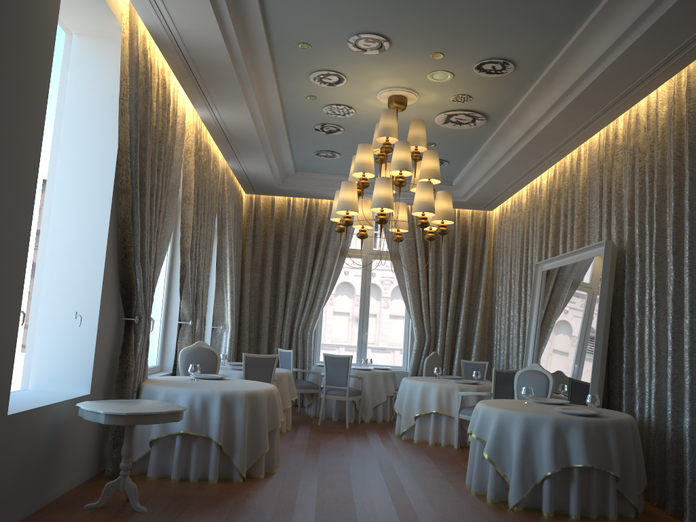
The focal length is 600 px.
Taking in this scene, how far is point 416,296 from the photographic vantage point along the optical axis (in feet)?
38.5

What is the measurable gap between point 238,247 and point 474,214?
4.75 metres

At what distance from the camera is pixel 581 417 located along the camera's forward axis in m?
5.31

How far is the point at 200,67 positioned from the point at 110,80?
975 mm

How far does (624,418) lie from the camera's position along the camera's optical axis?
18.0 feet

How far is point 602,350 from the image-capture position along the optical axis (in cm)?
641

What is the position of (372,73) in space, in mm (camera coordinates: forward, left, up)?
(6709, -276, 2084)

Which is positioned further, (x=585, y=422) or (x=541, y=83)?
(x=541, y=83)

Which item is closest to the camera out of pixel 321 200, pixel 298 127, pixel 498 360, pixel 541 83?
pixel 541 83

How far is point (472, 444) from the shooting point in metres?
6.03

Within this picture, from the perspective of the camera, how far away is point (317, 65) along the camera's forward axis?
21.6 feet

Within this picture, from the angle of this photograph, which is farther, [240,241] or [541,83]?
[240,241]

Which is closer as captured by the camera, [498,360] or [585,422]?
[585,422]

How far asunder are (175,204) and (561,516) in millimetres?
5153

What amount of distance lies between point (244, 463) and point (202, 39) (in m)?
3.98

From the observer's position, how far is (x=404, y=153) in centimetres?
662

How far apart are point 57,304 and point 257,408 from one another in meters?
2.07

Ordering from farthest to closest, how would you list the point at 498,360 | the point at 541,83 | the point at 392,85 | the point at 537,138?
the point at 498,360 > the point at 537,138 > the point at 392,85 > the point at 541,83

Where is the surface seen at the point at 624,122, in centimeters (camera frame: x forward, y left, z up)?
(703, -323, 161)

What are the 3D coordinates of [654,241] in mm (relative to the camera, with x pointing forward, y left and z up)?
(6044, -3077, 194)

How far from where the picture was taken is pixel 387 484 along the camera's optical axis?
589 centimetres

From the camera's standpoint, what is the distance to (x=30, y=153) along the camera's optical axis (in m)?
3.99

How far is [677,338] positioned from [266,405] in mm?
3960
